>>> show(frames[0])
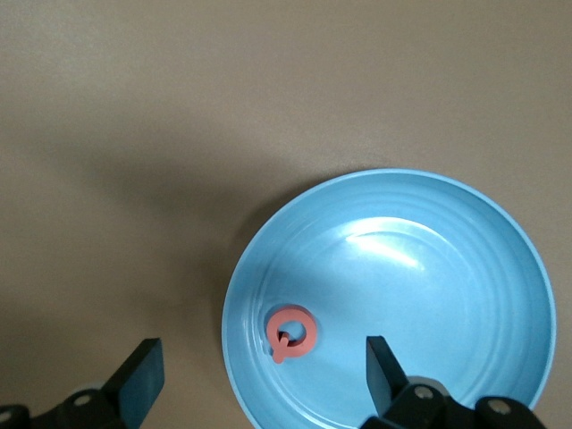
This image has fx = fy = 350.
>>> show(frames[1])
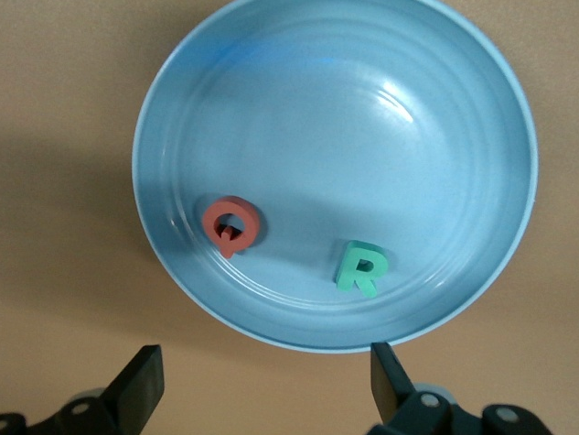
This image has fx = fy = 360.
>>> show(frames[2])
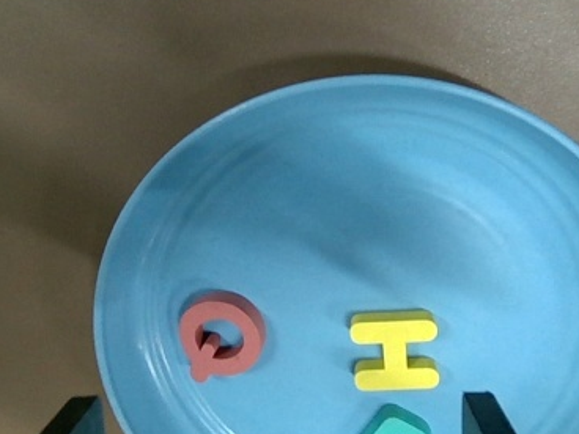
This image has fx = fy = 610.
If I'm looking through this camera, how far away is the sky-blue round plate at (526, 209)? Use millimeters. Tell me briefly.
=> 207 mm or so.
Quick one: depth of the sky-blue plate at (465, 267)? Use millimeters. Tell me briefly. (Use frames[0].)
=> Approximately 221 mm.
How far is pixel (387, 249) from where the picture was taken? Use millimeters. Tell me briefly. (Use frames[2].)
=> Approximately 220 mm.
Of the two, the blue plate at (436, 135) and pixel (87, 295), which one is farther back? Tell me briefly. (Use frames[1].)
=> Probably pixel (87, 295).
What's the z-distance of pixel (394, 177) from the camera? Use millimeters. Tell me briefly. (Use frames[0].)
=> Looks like 198 mm.
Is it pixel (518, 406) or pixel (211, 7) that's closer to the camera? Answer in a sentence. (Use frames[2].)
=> It looks like pixel (211, 7) is nearer.
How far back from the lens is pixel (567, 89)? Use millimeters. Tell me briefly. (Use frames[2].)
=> Depth: 195 mm.
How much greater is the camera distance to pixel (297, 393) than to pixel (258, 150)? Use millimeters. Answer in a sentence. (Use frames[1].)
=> It's 85 mm farther away.
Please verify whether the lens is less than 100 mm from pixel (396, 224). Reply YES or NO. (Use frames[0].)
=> NO
